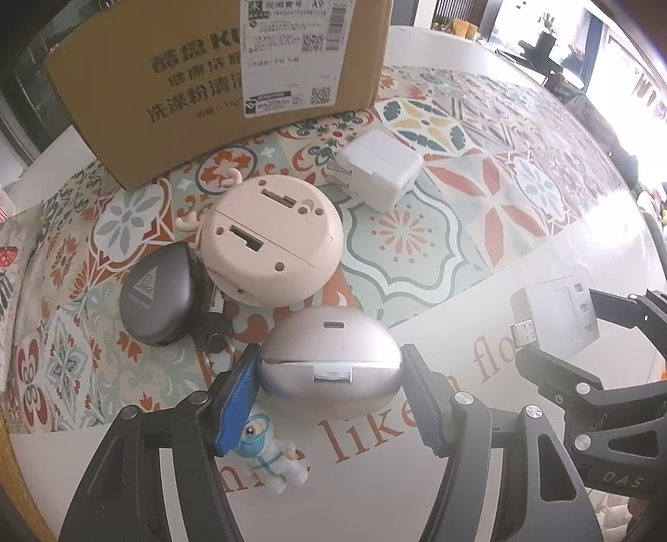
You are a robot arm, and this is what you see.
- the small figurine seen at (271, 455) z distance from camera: 0.093 m
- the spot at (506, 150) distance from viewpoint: 0.198 m
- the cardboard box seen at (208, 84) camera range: 0.115 m
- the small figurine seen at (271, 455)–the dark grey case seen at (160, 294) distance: 0.093 m
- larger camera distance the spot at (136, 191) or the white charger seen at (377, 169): the spot at (136, 191)
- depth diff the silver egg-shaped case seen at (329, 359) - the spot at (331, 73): -0.052 m
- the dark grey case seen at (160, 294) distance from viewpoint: 0.108 m
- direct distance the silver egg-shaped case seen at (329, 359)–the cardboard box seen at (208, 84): 0.178 m
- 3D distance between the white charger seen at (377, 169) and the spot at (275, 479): 0.172 m
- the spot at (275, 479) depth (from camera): 0.094 m
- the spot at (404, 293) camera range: 0.141 m
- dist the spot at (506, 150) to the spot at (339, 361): 0.272 m
